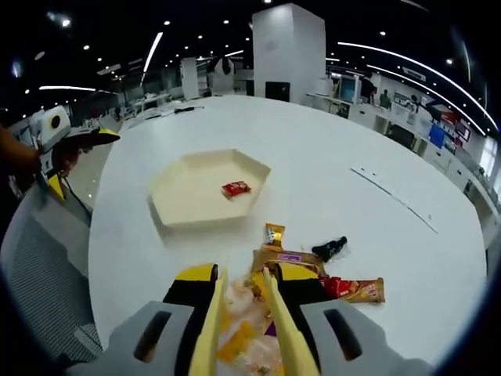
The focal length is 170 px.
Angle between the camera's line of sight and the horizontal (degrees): 38 deg
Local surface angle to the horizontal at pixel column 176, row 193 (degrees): 3 deg
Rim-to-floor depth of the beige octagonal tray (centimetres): 2.8 cm
